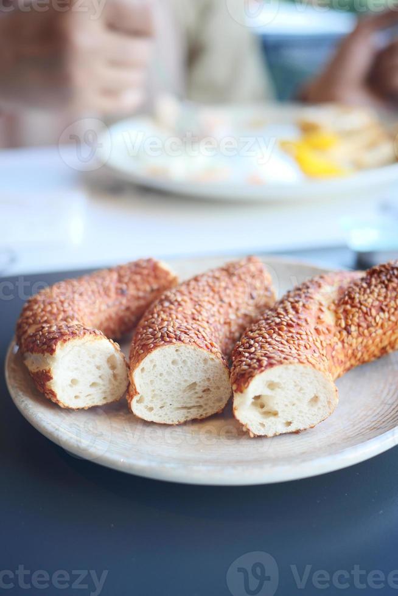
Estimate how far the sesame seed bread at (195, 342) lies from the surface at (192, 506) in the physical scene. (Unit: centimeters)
Approx. 6.1 centimeters
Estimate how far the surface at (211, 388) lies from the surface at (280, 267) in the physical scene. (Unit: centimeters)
Approx. 11.9 centimeters
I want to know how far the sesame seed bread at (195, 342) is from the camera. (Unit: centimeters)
Approx. 36.9 centimeters
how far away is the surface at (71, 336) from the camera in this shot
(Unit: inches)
Approx. 14.7 inches
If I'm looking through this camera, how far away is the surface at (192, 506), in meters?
Approx. 0.349 meters
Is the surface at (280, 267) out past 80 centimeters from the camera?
Nope
